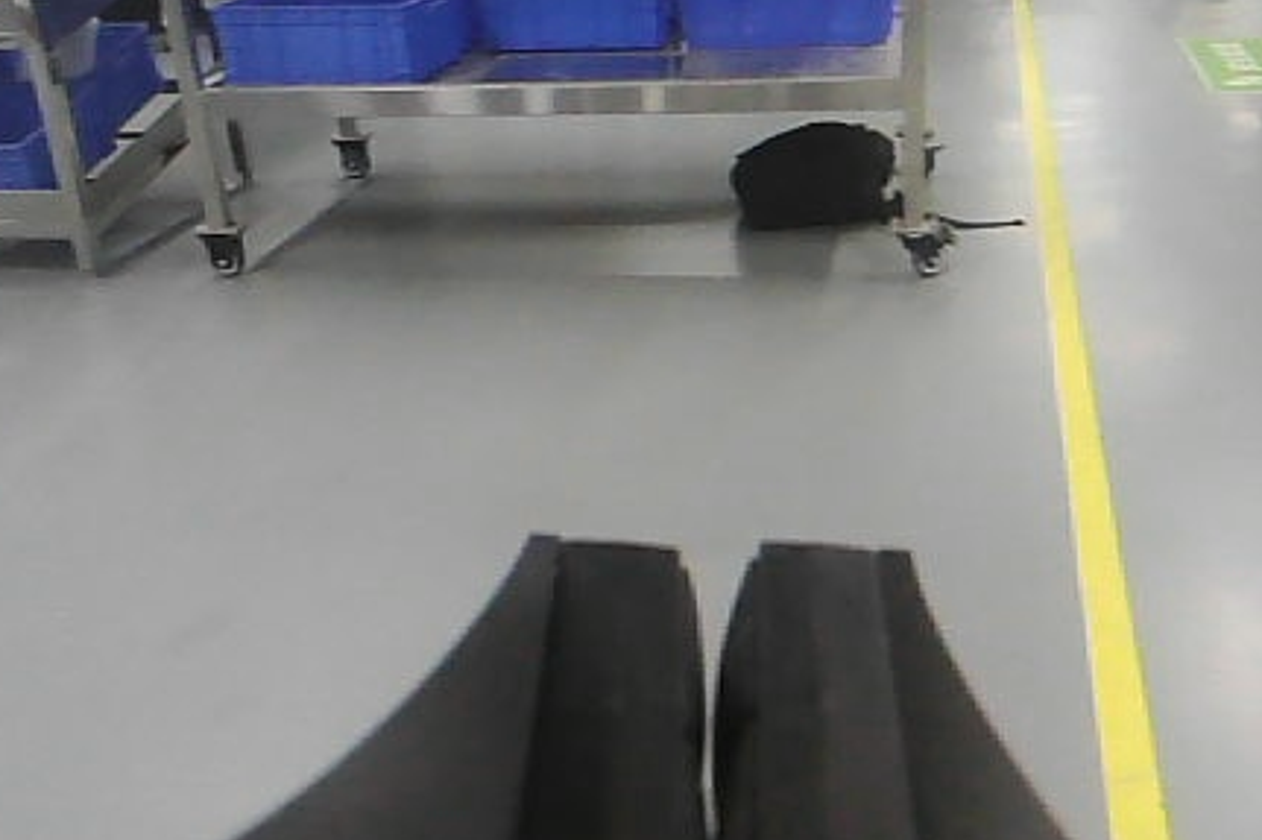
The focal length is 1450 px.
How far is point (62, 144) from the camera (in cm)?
289.8
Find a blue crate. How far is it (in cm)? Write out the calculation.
Pixel: (332, 24)
Opposite edges: (215, 23), (472, 23)
Size in the image = 472 - 215 = 257 px
Physical size ≈ 52.2 cm
Distance = focal length · physical size / size in the image = 1450 · 52.2 / 257 = 294.5 cm
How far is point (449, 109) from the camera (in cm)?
282.1
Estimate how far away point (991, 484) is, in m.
2.001
